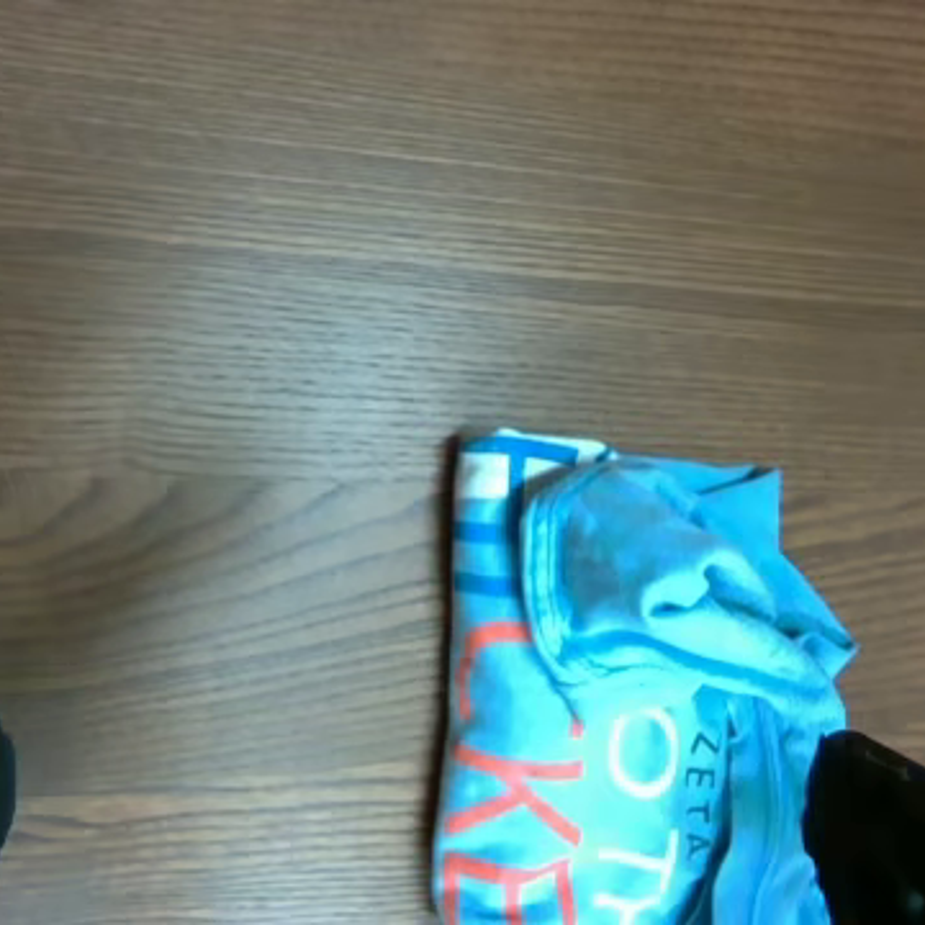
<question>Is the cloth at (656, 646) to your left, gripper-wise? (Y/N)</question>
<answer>N</answer>
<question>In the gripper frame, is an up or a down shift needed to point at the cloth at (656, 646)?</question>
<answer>down</answer>
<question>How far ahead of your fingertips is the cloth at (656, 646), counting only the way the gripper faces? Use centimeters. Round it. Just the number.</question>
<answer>18</answer>
